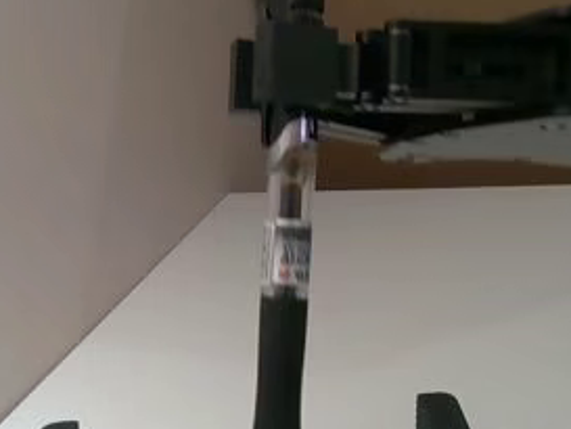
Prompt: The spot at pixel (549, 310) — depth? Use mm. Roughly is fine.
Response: 572

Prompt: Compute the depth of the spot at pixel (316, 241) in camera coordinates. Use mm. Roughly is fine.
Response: 725

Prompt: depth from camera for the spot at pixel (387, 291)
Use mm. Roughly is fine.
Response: 627

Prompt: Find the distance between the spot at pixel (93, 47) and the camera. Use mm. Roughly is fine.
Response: 638

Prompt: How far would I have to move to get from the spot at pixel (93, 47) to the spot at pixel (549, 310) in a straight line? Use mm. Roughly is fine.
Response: 388

